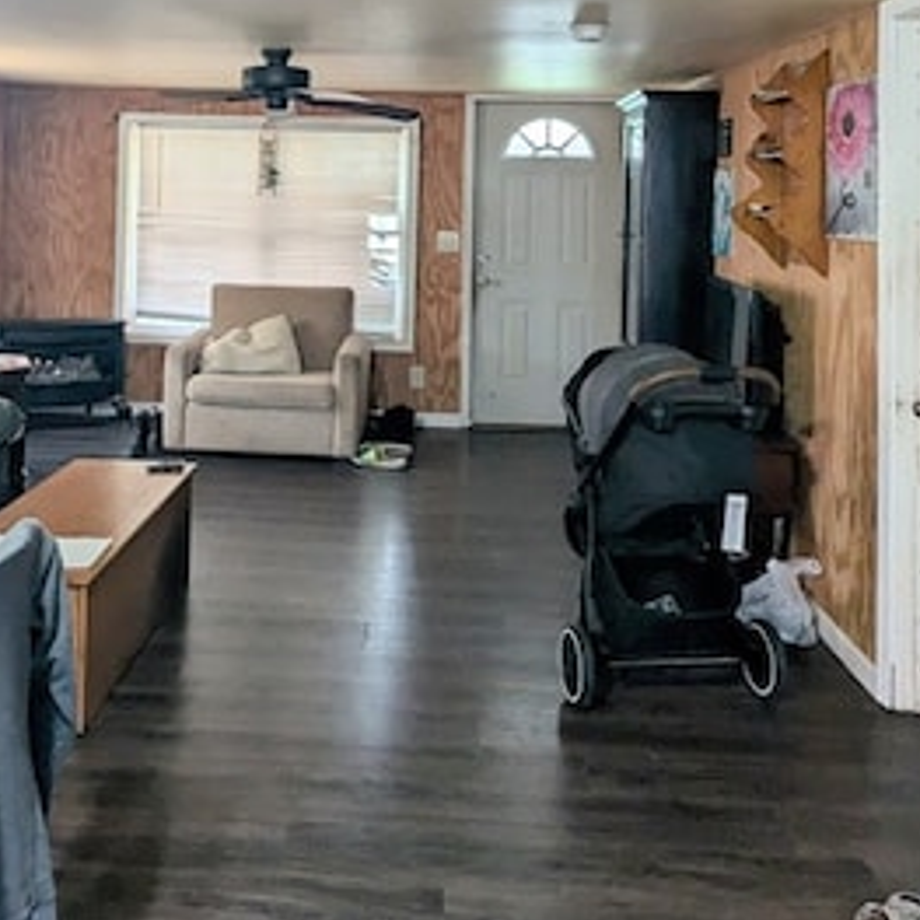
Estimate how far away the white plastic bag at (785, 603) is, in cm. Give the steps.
Edge pixels: (794, 557), (794, 648)
Real size ≈ 29.3 cm
Size in pixels = 648 − 557 = 91 px
Focal length ≈ 1190 px
Distance = focal length × real size ÷ size in pixels = 1190 × 29.3 ÷ 91 = 383.2 cm
